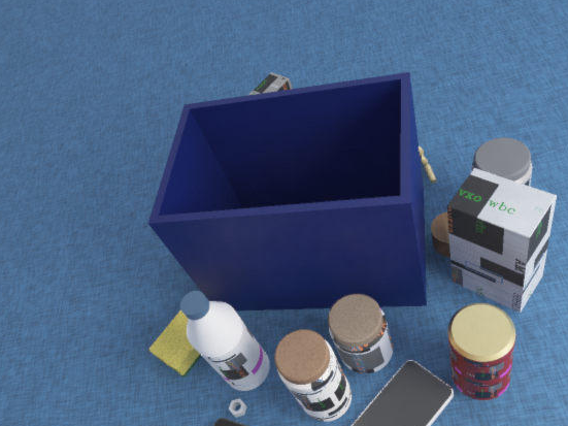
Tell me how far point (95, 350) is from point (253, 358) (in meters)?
0.288

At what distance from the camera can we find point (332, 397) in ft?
2.059

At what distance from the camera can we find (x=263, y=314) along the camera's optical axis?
2.619ft

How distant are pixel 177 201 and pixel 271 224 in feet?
0.483

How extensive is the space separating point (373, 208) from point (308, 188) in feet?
0.956

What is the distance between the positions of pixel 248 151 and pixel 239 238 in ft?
0.652

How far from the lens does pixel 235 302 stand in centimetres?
79.3

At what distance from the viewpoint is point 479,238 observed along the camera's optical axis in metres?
0.631

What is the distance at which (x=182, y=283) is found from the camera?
2.862 ft

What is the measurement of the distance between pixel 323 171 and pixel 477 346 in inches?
14.30

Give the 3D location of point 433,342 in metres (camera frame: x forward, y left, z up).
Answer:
(0.704, -0.189, -0.164)

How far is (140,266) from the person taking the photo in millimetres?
917

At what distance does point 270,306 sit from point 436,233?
0.250 meters

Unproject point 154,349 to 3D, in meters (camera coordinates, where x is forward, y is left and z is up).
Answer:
(0.775, 0.181, -0.189)

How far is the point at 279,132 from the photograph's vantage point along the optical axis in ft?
2.569

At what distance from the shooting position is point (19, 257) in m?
1.011

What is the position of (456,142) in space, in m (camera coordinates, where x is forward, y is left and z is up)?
(0.894, -0.270, 0.109)

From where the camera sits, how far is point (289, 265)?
696 millimetres
